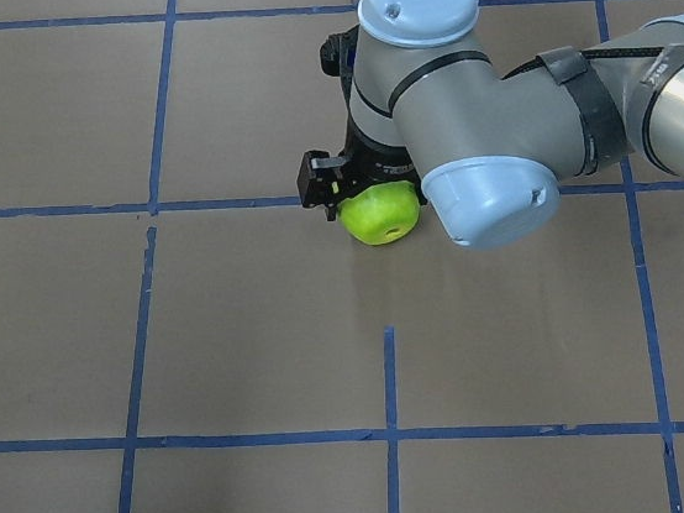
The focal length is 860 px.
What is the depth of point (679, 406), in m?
0.785
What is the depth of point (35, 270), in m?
0.873
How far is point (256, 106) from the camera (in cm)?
94.1
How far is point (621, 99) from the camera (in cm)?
53.1
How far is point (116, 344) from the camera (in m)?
0.836
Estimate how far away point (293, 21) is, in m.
0.984
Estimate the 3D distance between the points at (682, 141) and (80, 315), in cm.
60.7
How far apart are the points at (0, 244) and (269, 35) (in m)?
0.367
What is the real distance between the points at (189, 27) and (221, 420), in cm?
45.1
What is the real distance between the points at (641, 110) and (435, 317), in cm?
36.9
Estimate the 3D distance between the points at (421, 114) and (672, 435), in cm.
42.2
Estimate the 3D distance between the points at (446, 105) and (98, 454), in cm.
49.1
